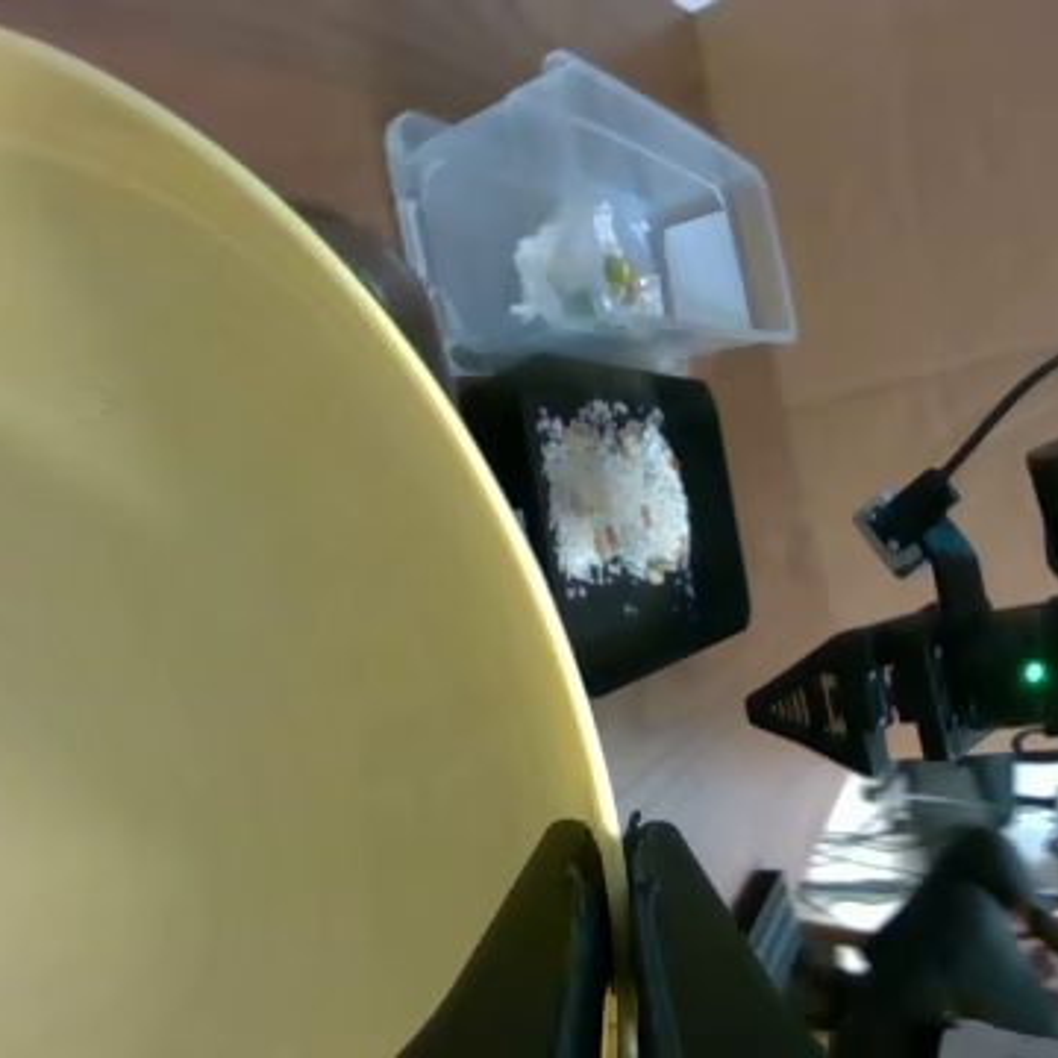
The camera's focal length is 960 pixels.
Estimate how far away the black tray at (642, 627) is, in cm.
66.1
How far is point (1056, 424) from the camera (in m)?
0.908
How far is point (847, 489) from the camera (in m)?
1.012
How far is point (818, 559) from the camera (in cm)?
103.7
